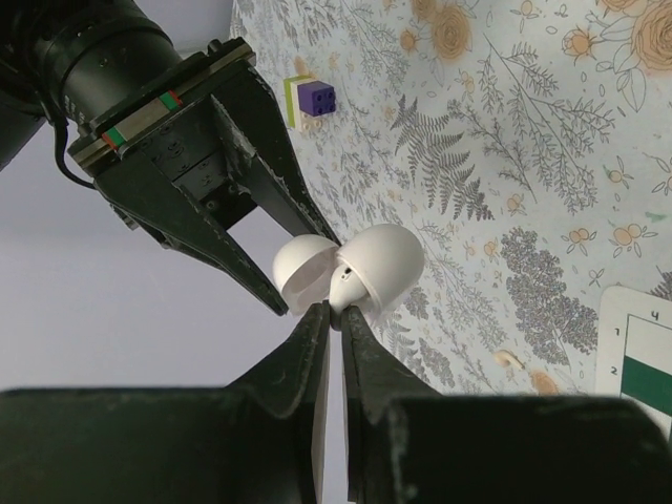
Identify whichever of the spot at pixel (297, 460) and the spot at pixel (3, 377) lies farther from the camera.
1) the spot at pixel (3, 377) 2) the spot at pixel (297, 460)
1
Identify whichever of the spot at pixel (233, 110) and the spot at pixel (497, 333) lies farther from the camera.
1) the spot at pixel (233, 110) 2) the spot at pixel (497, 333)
2
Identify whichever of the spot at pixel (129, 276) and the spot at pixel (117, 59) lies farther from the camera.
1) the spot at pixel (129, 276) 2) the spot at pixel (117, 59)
1
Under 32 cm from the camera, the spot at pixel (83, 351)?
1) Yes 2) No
2
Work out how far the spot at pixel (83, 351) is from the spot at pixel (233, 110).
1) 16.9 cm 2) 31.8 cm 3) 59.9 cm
3
